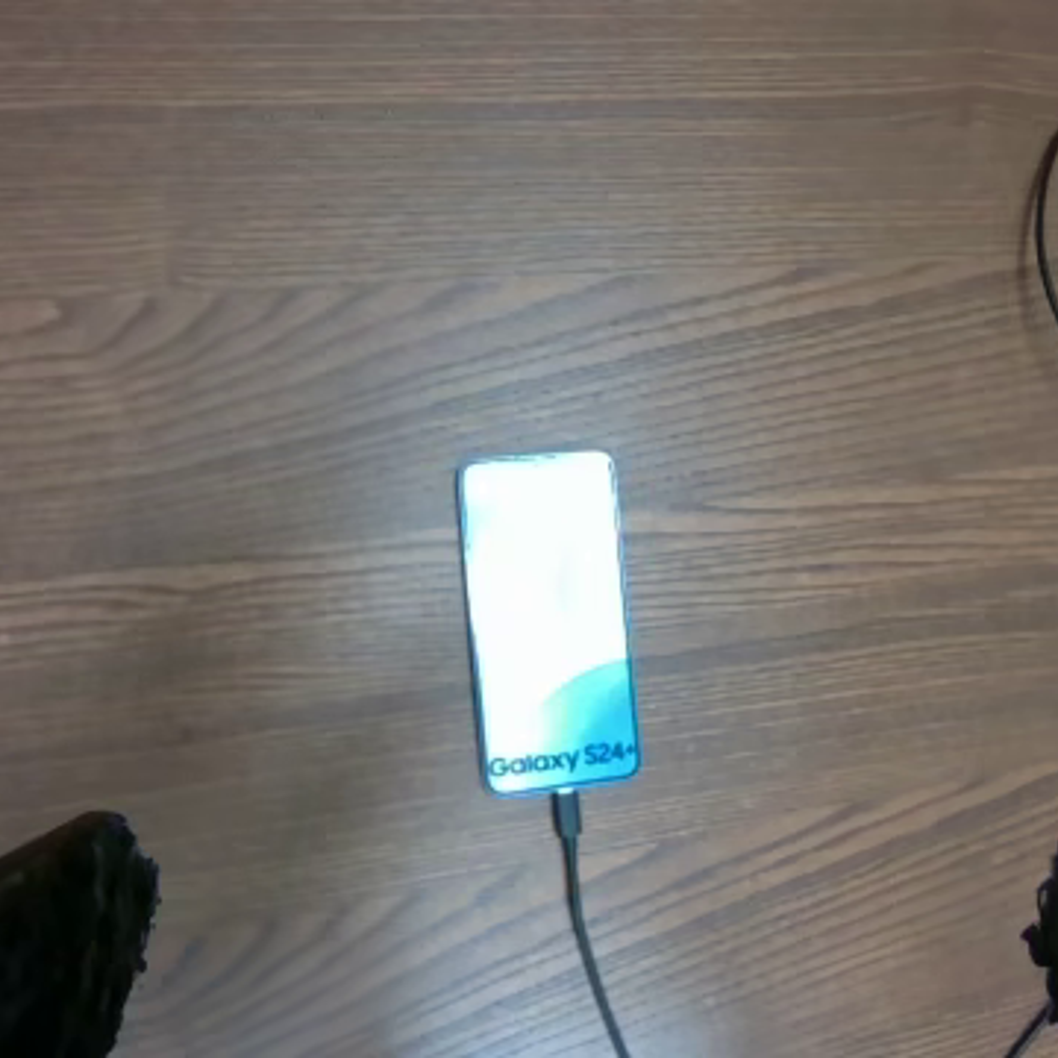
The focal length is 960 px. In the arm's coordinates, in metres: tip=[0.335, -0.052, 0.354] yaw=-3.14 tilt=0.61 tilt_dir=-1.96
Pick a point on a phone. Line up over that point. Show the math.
Phone: pixel (539, 512)
Spot straight below the gripper: (407, 677)
Offset right in the image ~ 0.058 m
Offset up in the image ~ 0.078 m
Image right, in the arm's axes = (cos(yaw), sin(yaw)) = (cos(-3.14), sin(-3.14)) = (-1.000, -0.002)
Image up, in the arm's axes = (-sin(yaw), cos(yaw)) = (0.002, -1.000)
Move = offset right * image right + offset up * image up = 0.058 * (-1.000, -0.002) + 0.078 * (0.002, -1.000) = (-0.058, -0.078) m
New position = tip + move = (0.335, -0.052) + (-0.058, -0.078) = (0.277, -0.130) m
Distance to move = sqrt((-0.058)**2 + (-0.078)**2) = 0.097 m
Lined up already (within 0.02 m)? 0.097 >= 0.02, so no
